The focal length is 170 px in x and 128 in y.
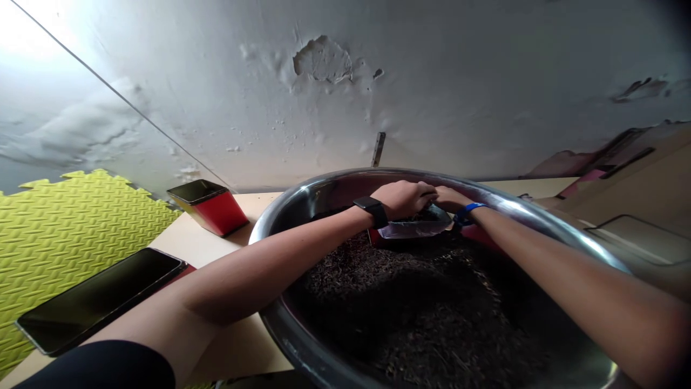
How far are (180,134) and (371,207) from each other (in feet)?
2.289

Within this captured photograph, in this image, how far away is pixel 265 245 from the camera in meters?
0.199

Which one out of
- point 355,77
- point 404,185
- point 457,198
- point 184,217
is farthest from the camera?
point 184,217

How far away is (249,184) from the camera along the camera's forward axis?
0.726m

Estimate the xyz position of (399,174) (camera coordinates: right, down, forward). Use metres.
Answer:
(0.194, -0.083, 0.530)

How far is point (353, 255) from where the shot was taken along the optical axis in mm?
416

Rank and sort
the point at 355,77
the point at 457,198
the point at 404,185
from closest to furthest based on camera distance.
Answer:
the point at 404,185
the point at 457,198
the point at 355,77

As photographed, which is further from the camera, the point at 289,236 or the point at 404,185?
the point at 404,185

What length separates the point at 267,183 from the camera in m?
0.729

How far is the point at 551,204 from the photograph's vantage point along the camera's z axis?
0.684 metres

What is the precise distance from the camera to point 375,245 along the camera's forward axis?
455mm

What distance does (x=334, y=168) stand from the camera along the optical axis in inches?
27.48

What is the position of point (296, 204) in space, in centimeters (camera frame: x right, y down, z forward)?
(-9.8, 3.1, 39.8)

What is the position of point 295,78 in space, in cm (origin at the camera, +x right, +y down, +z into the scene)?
(-11.9, -43.0, 47.4)

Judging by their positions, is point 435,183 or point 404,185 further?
point 435,183

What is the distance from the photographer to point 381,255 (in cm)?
40.6

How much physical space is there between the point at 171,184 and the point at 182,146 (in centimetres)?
27.0

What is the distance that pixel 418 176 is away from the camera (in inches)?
20.61

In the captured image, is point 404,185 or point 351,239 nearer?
point 404,185

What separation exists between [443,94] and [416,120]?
11.4 centimetres

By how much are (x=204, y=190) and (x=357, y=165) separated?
0.541m

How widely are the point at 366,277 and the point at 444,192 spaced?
26.7 centimetres

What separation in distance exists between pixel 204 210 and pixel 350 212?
0.387m
